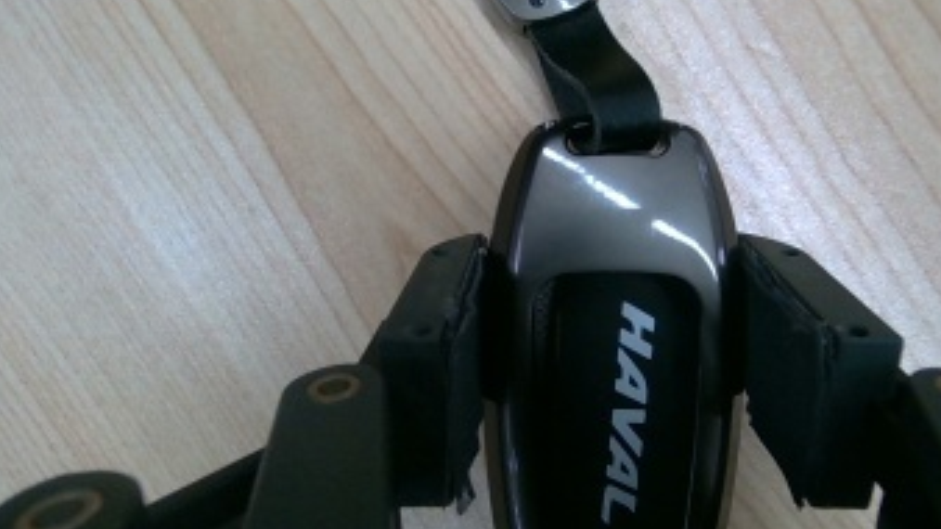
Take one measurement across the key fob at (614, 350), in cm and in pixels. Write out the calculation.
Physical span ~ 3.1 cm
Edge pixels: (491, 350), (722, 350)
Span in the image = 722 - 491 = 231 px
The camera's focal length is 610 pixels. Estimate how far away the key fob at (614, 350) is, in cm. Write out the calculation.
Depth = focal length * physical span / span in the image = 610 * 3.1 / 231 = 8.2 cm
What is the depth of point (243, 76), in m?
0.112
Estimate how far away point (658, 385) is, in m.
0.081
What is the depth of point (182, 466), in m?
0.115
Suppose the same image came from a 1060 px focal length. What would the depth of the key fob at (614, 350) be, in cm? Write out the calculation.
Depth = focal length * physical span / span in the image = 1060 * 3.1 / 231 = 14.2 cm
